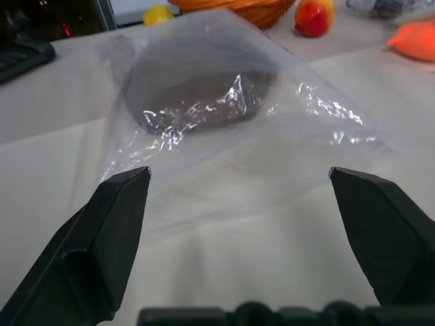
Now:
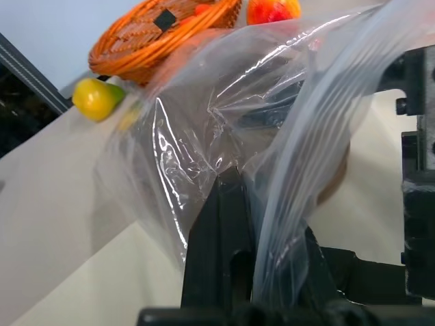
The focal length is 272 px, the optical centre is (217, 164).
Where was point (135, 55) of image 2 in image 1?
[211, 0]
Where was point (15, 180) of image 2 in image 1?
[72, 56]
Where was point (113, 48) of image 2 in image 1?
out of view
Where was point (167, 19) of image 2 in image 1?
out of view
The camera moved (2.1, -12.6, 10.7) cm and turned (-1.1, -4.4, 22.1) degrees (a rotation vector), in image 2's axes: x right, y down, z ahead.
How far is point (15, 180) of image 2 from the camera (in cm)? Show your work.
Match in image 1: (72, 56)
Lens distortion: small
With the camera's turn undone = (72, 56) rotated by (1.1, 4.4, -22.1) degrees = (67, 111)
Disparity in y = 111 - 180 = -69 px
Pixels from centre = 111 - 164 = -53 px
Depth = (focal length × move down - pixels from centre × move ahead) / disparity = (272 × (-12.6) - (-53) × 10.7) / (-69) = (-3427.2 - (-567.1)) / (-69) = -2860.1 / (-69) = 41.5 cm
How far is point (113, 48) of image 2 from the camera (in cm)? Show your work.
Match in image 1: out of view, so can't triangulate
Depth by eye ≈ 45.1 cm
